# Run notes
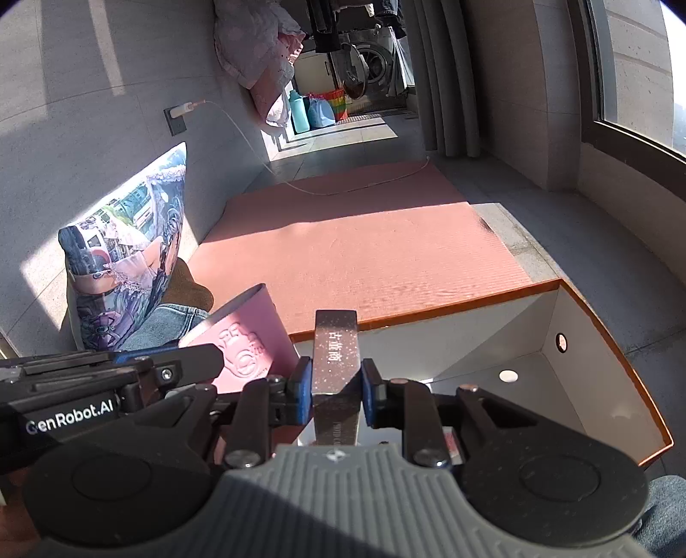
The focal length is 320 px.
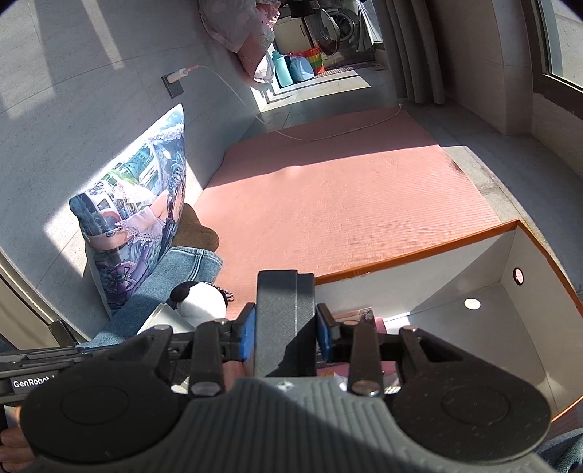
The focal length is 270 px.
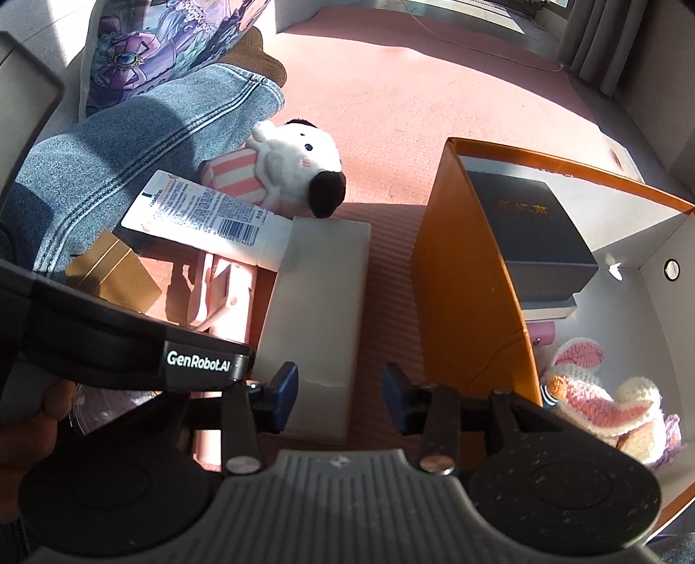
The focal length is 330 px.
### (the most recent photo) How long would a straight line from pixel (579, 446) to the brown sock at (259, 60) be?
It's about 500 mm.

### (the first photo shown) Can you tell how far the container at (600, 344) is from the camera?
Depth: 223 mm.

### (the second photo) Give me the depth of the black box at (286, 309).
About 131 mm from the camera.

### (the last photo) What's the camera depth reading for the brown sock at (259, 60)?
The brown sock at (259, 60) sits about 373 mm away.

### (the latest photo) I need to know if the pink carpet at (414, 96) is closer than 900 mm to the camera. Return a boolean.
True

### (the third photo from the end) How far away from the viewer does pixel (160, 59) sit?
Approximately 667 mm.

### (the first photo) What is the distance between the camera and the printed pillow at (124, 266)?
350 mm or so.

